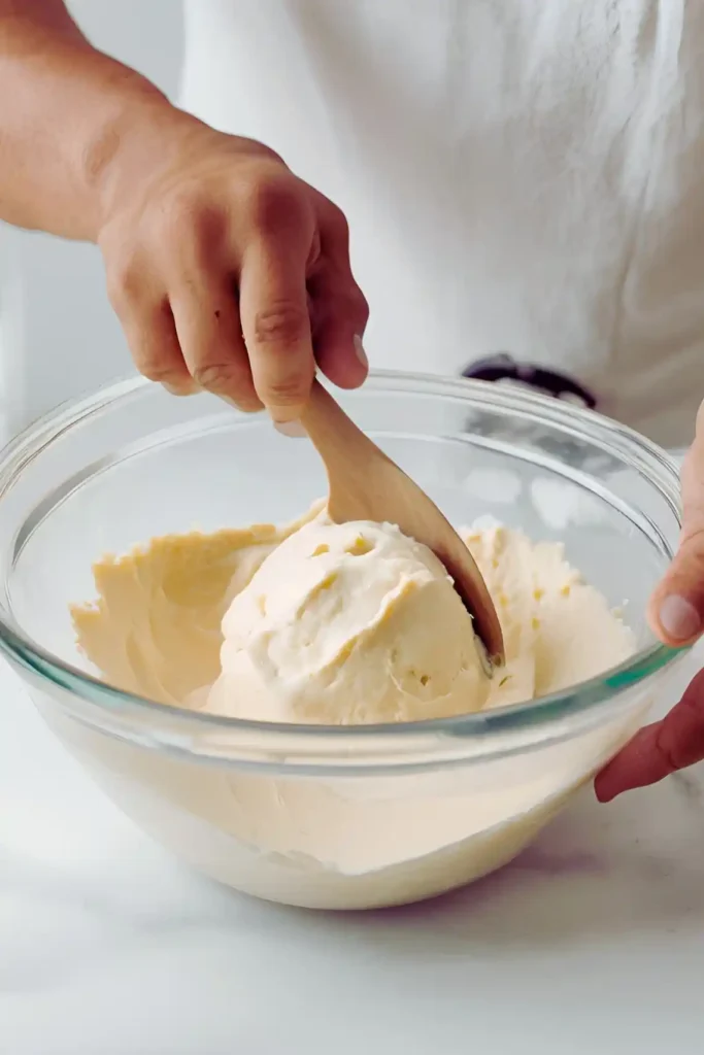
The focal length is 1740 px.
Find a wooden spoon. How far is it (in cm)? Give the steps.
Position in the image: (394, 506)
Edges: (307, 404), (503, 657)
Apparent size = sqrt((503 - 307)**2 + (657 - 404)**2) = 320 px
Real size ~ 11.0 cm
Depth = focal length * real size / apparent size = 1740 * 11.0 / 320 = 59.8 cm
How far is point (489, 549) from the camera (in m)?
0.65
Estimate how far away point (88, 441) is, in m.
0.64
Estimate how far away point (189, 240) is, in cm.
55.9
